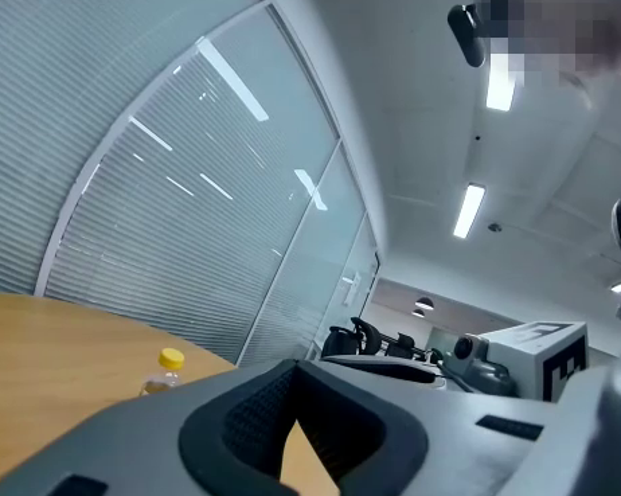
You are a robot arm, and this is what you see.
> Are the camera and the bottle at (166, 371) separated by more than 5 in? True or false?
True
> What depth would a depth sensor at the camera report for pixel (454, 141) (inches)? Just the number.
84.3
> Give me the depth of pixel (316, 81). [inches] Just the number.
45.7
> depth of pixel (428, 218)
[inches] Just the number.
139.2
